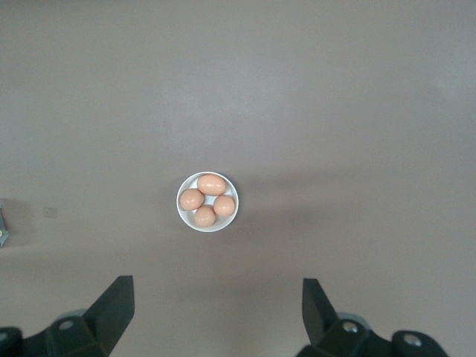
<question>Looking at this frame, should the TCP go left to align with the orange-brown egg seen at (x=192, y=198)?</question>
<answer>Yes.</answer>
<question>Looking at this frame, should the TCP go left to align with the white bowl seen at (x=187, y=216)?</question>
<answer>Yes.</answer>
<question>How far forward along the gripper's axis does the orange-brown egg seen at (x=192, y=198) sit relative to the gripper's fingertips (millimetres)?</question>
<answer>Around 389 millimetres forward.</answer>
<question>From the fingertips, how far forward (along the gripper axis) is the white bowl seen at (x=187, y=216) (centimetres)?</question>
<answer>About 40.1 centimetres along the axis.</answer>
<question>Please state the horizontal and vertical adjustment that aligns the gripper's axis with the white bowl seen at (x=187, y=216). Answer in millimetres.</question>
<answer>It's 88 millimetres left and 59 millimetres down.</answer>
